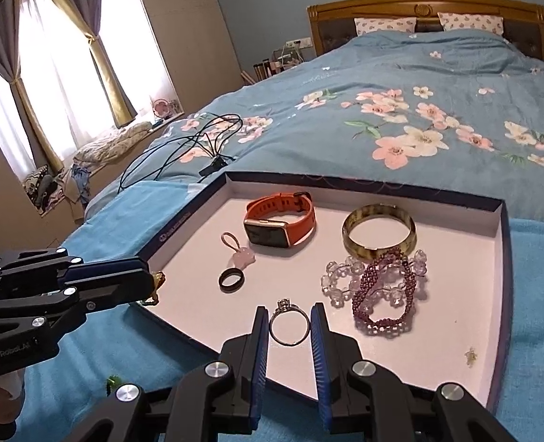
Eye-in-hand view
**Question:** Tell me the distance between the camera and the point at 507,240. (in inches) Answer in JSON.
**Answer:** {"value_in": 6.0}

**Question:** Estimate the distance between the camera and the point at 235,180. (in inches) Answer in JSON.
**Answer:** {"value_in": 13.5}

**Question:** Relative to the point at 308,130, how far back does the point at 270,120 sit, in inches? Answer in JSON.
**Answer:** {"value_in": 13.4}

